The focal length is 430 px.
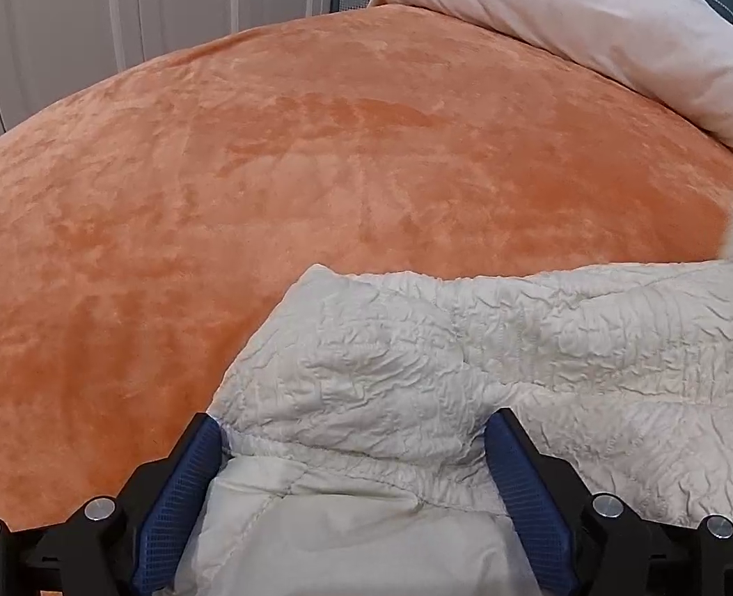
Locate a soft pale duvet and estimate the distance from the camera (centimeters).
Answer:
(630,31), 47.1 centimeters

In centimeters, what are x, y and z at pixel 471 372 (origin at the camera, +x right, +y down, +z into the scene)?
(3.1, 2.2, 12.2)

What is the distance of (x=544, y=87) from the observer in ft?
1.306

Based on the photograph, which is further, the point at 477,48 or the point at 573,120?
the point at 477,48

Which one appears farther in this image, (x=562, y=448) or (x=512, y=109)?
(x=512, y=109)

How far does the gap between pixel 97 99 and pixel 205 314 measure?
241mm

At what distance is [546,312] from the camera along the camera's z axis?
5.16 inches

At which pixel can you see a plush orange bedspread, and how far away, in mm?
[212,177], 191 mm

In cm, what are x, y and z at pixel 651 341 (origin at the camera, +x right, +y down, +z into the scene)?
(9.9, 1.4, 12.5)

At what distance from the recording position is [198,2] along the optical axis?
0.871 m

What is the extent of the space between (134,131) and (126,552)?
0.238 m

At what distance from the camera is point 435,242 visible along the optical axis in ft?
0.586

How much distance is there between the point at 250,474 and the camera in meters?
0.102

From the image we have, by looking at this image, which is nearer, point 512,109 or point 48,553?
point 48,553

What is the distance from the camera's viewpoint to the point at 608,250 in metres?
0.198

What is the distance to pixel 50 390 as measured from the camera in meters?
0.106

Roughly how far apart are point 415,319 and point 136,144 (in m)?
0.190

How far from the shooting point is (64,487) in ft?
0.288

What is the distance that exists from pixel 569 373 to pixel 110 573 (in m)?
0.133
